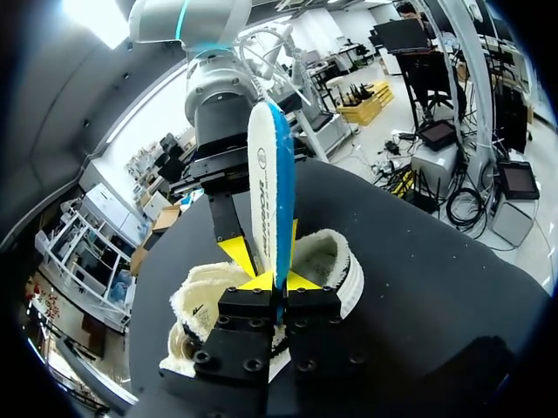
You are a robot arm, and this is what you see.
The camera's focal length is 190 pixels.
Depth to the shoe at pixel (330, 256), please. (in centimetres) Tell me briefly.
Approximately 15 cm.
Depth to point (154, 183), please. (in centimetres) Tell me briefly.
Approximately 370 cm.
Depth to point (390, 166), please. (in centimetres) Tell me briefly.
Approximately 116 cm.
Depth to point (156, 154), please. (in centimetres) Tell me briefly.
Approximately 377 cm.
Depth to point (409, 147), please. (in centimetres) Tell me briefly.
Approximately 122 cm.
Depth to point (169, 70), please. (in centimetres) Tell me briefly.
Approximately 288 cm.
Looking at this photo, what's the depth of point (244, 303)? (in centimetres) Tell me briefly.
Point (244, 303) sits about 7 cm away.
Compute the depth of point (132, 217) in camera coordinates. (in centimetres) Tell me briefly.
Roughly 336 cm.
